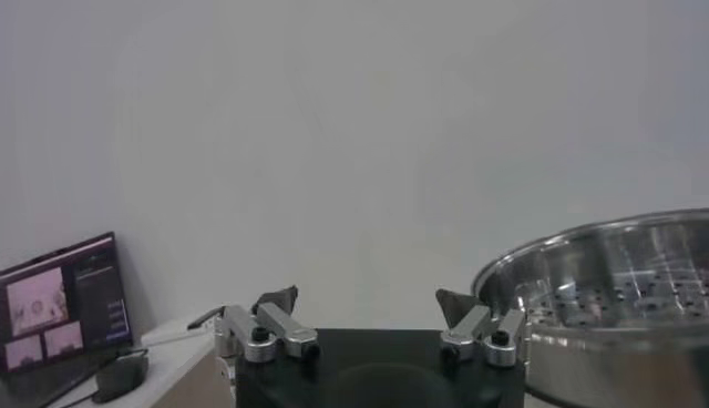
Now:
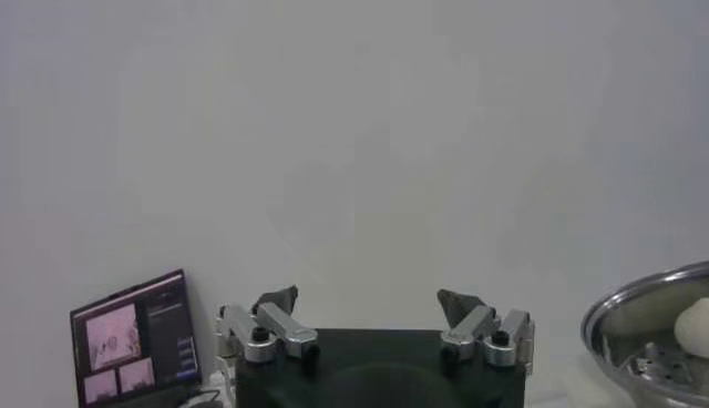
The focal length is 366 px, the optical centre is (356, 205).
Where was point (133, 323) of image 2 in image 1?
[59, 286]
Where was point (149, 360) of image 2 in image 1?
[77, 324]
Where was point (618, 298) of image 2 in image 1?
[509, 258]
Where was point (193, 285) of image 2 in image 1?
[124, 248]
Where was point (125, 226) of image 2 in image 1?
[50, 187]
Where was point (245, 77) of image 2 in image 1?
[179, 35]
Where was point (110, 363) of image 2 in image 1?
[34, 327]
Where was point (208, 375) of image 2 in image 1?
[140, 336]
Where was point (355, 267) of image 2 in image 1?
[287, 232]
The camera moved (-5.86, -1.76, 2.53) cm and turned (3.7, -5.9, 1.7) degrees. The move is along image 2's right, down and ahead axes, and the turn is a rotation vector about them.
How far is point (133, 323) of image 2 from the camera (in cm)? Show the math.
Same point in image 1: (59, 286)
Lens distortion: small
With the camera's turn undone = (59, 286) rotated by (-3.7, 5.9, -1.7) degrees = (115, 312)
Disparity in x = 115 - 133 = -18 px
Pixels from centre = 115 - 356 = -241 px
Depth = (focal length * move right - pixels from centre * move ahead) / disparity = (366 * (-5.86) - (-241) * 2.53) / (-18) = (-2144.76 - (-609.73)) / (-18) = -1535.03 / (-18) = 85.3 cm
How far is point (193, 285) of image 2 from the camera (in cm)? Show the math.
Same point in image 1: (124, 248)
Lens distortion: small
With the camera's turn undone = (124, 248) rotated by (-3.7, 5.9, -1.7) degrees = (173, 275)
Disparity in x = 173 - 193 = -20 px
Pixels from centre = 173 - 356 = -183 px
Depth = (focal length * move right - pixels from centre * move ahead) / disparity = (366 * (-5.86) - (-183) * 2.53) / (-20) = (-2144.76 - (-462.99)) / (-20) = -1681.77 / (-20) = 84.1 cm
